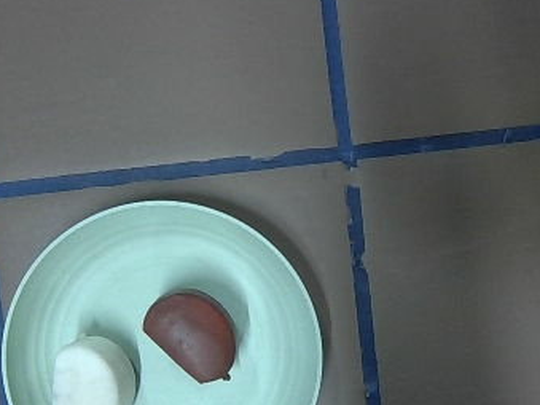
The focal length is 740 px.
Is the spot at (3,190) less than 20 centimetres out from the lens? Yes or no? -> No
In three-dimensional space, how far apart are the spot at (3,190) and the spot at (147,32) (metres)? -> 0.138 metres
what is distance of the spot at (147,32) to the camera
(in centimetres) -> 48.6 centimetres
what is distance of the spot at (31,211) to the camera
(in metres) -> 0.492 metres
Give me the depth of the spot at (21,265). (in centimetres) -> 49.3 centimetres
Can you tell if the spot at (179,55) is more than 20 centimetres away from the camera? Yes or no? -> Yes
